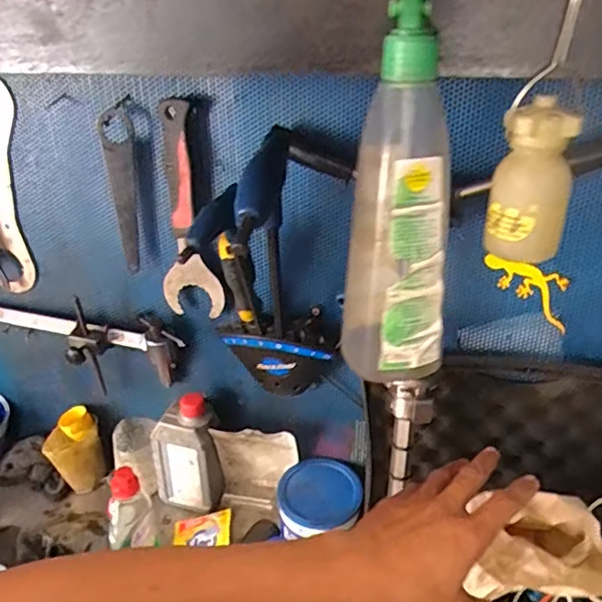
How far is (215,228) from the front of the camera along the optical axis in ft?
1.555

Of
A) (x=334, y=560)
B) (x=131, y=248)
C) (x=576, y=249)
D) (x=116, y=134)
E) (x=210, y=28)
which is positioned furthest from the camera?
(x=131, y=248)

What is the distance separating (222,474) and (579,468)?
442 mm

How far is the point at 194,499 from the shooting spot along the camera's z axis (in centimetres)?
75.6

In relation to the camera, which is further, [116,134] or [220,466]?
[220,466]

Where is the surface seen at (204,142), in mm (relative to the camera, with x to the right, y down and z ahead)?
(-102, -167, 587)

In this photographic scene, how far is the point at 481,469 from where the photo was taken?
0.467m

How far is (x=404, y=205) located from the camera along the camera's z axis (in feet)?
0.961

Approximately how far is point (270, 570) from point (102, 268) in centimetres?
47.5

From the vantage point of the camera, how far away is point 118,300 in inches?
28.25

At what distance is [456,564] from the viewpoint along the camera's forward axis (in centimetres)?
38.6

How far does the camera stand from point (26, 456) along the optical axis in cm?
82.1

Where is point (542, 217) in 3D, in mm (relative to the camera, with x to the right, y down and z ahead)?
(132, -46, 303)

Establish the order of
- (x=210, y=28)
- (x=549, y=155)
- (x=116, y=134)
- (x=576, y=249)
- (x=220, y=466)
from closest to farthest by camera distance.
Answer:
(x=549, y=155)
(x=210, y=28)
(x=576, y=249)
(x=116, y=134)
(x=220, y=466)

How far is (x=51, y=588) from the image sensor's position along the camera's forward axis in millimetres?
307

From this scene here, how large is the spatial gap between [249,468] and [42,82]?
0.533 m

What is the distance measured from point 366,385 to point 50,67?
437mm

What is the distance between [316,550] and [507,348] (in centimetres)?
33.3

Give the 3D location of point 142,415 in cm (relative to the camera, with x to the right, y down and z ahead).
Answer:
(-22.8, 16.5, 80.1)

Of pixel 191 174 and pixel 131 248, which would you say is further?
pixel 131 248

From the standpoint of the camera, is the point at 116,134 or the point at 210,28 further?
the point at 116,134

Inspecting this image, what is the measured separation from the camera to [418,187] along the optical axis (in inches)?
11.50
